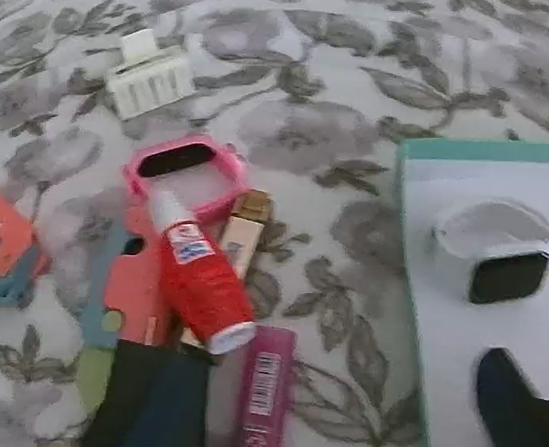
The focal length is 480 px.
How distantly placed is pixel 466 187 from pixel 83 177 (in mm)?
215

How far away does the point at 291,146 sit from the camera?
268 mm

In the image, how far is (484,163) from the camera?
0.759ft

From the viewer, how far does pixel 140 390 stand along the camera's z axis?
0.09 metres

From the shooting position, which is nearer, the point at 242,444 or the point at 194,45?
the point at 242,444

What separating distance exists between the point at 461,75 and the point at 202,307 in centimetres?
23.3

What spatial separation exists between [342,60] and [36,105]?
0.22 metres

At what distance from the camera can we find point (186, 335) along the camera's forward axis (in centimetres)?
19.3

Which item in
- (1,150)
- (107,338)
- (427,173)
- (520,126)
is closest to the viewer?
(107,338)

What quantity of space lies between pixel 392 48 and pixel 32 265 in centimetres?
26.1

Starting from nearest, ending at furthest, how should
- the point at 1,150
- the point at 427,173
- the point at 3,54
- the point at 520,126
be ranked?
the point at 427,173
the point at 520,126
the point at 1,150
the point at 3,54

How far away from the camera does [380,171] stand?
0.26m

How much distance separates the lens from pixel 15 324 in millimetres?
219

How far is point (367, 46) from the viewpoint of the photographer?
0.31 m

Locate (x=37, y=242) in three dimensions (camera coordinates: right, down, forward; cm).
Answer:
(-12.7, 1.0, 23.5)

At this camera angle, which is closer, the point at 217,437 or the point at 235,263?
the point at 217,437

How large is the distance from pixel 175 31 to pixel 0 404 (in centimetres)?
27.6

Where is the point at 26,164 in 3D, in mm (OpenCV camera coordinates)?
(-160, -37, 278)

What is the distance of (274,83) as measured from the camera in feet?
0.98

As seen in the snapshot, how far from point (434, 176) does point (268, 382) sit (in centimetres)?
13.3

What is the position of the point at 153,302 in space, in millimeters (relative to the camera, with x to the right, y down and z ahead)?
(-52, 33, 201)

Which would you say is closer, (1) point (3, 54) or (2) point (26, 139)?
(2) point (26, 139)

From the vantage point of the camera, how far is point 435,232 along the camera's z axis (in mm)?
208
